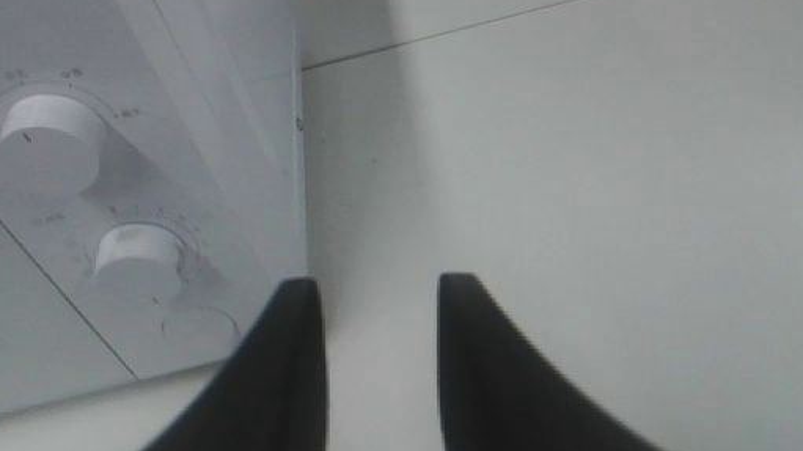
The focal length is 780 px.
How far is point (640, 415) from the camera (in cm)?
34.8
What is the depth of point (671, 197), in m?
0.43
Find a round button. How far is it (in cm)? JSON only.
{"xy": [52, 139], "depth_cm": 28.2}
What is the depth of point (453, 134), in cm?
50.6
